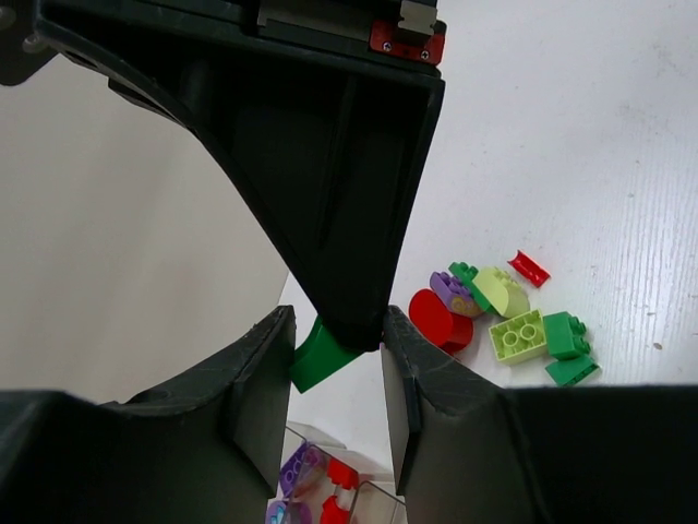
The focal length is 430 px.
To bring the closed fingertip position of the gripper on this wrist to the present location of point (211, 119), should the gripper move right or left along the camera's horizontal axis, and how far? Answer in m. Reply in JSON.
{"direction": "left", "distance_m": 0.030}

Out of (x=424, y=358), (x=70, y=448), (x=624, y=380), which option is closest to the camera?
(x=70, y=448)

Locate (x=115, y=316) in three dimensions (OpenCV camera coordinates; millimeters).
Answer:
(-277, 56, 495)

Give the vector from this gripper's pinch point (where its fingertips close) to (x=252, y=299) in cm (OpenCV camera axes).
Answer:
(-13.9, 3.0, 47.3)

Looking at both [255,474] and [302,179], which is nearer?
[255,474]

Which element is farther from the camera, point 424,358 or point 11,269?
point 11,269

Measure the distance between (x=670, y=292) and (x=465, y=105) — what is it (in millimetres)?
331

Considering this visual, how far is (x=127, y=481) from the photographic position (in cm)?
4.9

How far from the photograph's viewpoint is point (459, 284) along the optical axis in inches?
15.60

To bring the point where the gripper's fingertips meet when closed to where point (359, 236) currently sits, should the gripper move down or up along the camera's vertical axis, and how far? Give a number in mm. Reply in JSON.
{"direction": "up", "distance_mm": 25}

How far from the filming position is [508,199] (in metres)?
0.44

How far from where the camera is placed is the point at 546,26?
493mm

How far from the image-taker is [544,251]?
1.283 feet

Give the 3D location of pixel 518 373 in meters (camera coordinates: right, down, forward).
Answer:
(0.143, 0.091, 0.366)

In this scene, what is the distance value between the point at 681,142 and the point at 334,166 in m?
0.37

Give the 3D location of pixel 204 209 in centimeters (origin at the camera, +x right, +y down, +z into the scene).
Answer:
(-19.6, -7.8, 56.6)

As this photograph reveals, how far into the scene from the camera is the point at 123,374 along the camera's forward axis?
50.5cm

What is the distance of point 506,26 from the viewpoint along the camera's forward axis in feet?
1.78

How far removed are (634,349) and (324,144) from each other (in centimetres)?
30.8

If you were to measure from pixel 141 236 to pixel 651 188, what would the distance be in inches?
20.79

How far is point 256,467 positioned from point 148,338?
0.49 metres

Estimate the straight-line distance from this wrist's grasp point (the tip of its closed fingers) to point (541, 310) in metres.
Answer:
0.28

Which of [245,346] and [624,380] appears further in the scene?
[624,380]

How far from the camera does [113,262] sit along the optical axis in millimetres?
493

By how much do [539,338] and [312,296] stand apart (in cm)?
28.3

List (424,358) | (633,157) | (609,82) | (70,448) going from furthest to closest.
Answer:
(609,82)
(633,157)
(424,358)
(70,448)

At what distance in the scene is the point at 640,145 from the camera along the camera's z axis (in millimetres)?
368
